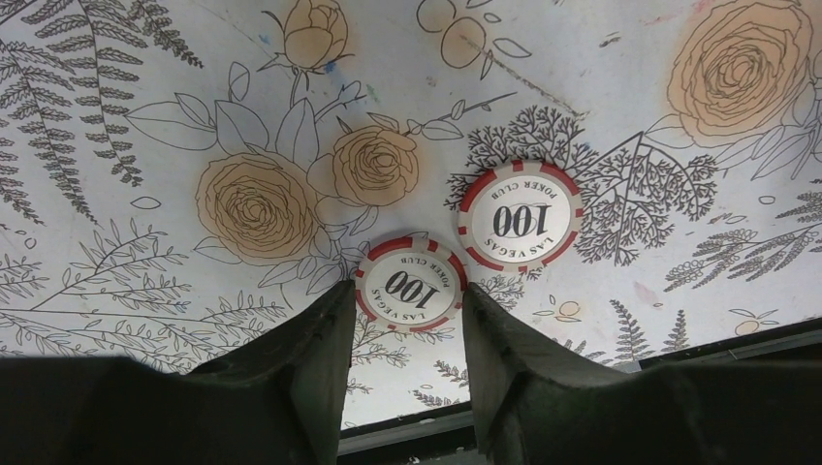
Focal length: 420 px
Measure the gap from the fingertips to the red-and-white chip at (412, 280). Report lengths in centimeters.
0.5
